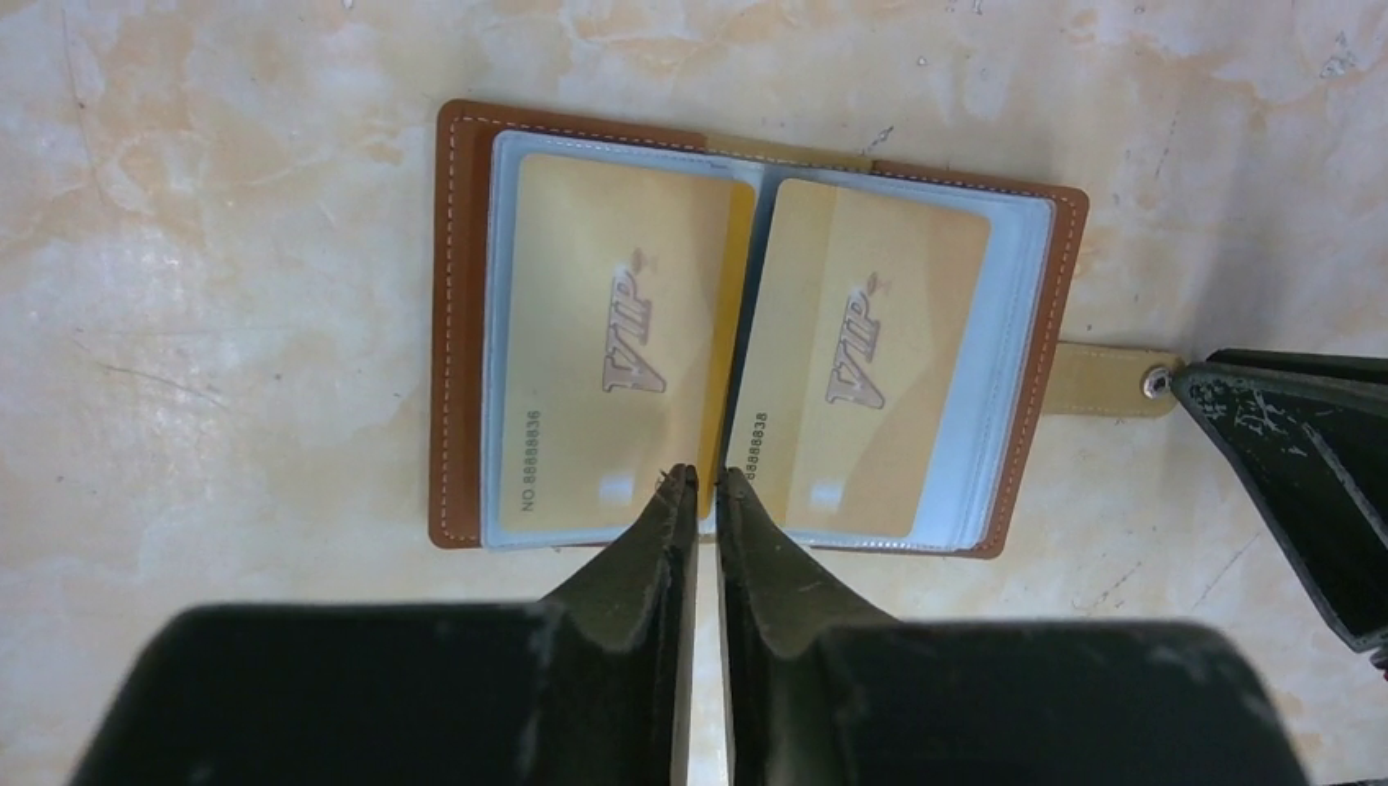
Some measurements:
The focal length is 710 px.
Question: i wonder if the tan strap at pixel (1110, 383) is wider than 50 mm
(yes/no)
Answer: No

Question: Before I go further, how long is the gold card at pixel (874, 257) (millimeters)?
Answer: 86 mm

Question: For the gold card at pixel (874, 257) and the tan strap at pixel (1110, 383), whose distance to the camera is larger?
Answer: The tan strap

